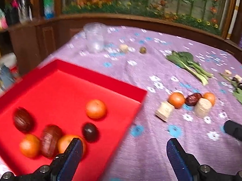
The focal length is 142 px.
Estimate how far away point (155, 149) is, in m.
0.20
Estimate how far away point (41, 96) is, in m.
0.25
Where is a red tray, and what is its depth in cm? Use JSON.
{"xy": [102, 85], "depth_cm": 29.0}
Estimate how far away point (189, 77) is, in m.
0.36
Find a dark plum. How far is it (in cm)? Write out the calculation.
Location: (90, 131)
Edges: (85, 123), (95, 142)
Apparent size = sqrt((95 - 85)^2 + (142 - 123)^2) = 21 px
Physical size ≈ 3.0 cm
Depth = focal length * physical size / apparent size = 142 * 3.0 / 21 = 20.3 cm
